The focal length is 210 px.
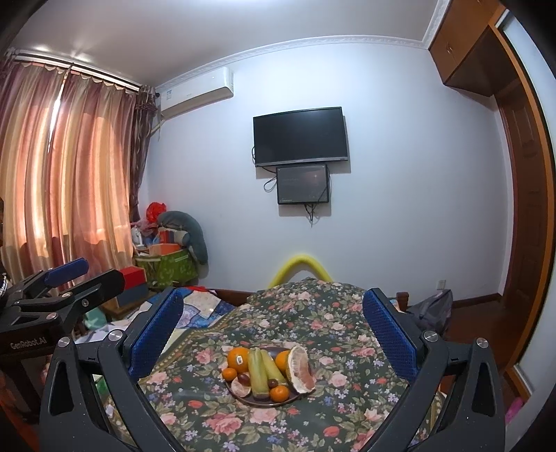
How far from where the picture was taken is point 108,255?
1454 millimetres

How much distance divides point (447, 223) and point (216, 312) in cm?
183.8

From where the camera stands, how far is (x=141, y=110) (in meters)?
1.789

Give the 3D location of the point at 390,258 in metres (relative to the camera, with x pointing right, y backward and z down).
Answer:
(0.945, -1.516, 0.221)

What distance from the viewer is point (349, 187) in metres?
1.546

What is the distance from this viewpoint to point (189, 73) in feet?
5.807

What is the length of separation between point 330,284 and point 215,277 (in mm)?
1367

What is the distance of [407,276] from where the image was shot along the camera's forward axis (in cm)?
148.8

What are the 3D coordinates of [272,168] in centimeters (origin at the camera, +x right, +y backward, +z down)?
(0.6, -169.8, -50.7)

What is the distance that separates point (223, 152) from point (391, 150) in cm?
142.0

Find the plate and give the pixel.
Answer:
[259, 403]

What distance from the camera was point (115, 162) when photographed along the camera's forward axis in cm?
159.2

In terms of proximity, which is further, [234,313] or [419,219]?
[419,219]

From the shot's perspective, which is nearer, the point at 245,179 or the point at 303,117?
the point at 303,117

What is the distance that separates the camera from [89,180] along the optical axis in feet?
4.421

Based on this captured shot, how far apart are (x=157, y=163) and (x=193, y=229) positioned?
0.937 m

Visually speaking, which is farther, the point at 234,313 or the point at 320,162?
the point at 320,162

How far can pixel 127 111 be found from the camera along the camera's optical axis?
165.6cm
